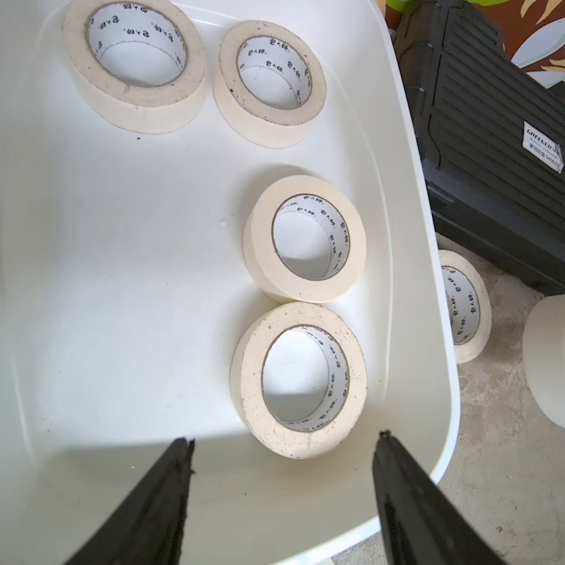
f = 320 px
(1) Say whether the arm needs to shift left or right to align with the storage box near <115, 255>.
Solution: left
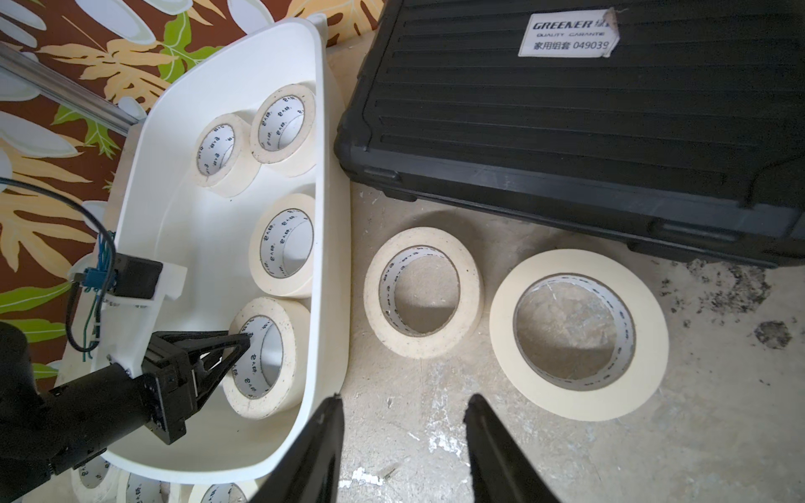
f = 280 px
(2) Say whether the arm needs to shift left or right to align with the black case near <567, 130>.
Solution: right
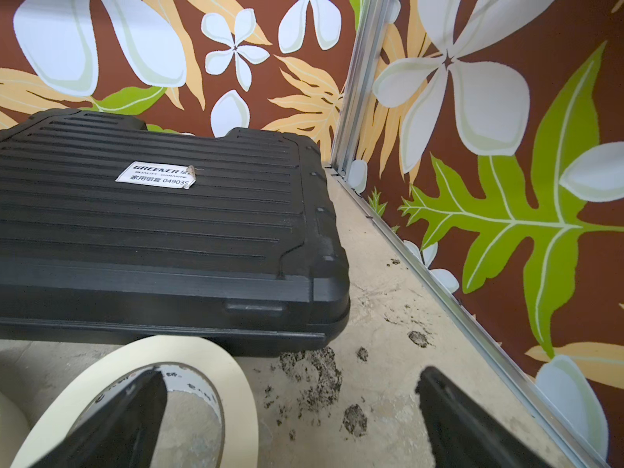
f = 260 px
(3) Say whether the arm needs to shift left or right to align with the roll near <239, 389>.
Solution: left
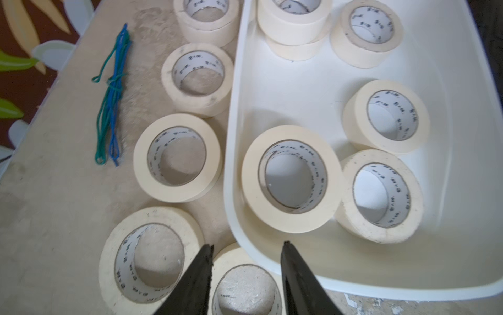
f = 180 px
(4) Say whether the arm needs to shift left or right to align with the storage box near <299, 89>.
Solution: right
